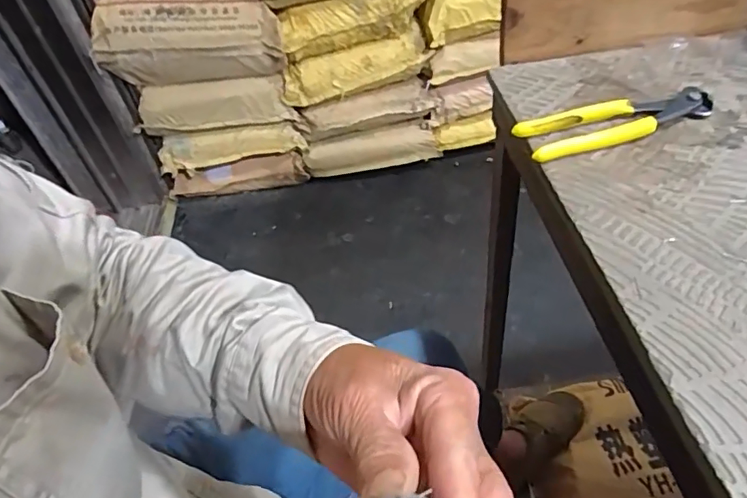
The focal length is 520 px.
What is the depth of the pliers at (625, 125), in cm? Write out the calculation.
Opposite edges: (516, 136), (708, 93)
True size parallel to the image plane ~ 16.5 cm
Size in the image = sqrt((708 - 516)**2 + (136 - 93)**2) = 197 px
Distance = focal length * true size / size in the image = 520 * 16.5 / 197 = 43.6 cm
